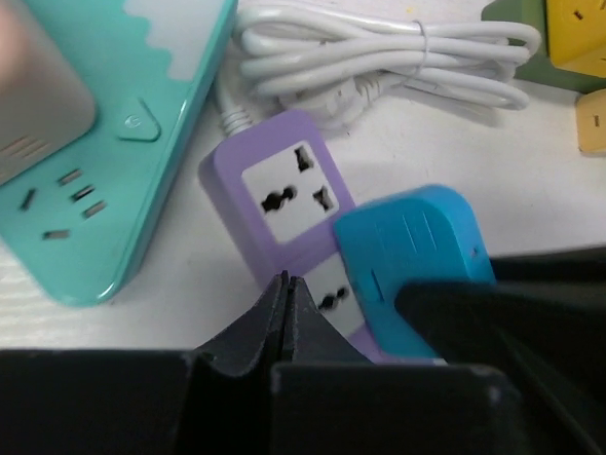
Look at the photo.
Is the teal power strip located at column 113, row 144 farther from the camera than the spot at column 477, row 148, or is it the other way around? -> the spot at column 477, row 148
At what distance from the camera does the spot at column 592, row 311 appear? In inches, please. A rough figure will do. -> 4 in
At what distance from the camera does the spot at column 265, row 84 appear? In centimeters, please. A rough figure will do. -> 17 cm
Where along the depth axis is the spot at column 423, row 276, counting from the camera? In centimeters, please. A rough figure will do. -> 14 cm
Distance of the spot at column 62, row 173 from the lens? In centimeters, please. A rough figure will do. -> 13 cm
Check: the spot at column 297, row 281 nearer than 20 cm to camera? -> yes
